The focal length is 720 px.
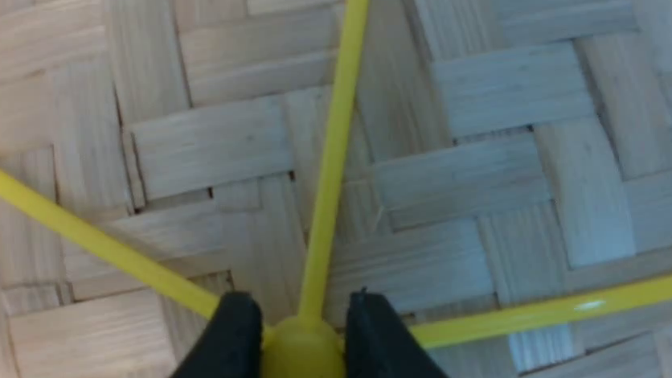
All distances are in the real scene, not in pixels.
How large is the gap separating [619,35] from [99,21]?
92 millimetres

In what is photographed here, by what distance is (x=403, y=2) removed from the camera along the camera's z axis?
12.8 cm

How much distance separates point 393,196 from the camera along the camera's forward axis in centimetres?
13.0

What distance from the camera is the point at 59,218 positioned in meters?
0.121

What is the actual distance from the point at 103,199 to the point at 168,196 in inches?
0.44

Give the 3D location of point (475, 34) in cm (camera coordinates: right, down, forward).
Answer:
(2.4, -2.7, 12.8)

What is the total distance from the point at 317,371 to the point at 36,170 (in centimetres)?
6.0

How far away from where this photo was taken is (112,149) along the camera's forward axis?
0.123 m

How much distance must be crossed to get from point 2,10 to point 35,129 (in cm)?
2.4

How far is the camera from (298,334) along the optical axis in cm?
11.1

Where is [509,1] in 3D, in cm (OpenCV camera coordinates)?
(3.0, -3.3, 12.9)

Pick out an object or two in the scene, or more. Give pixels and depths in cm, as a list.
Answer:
- yellow knob (300, 372): 10.9 cm

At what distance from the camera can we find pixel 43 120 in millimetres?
125

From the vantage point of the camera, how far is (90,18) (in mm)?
129

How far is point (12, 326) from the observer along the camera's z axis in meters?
0.120
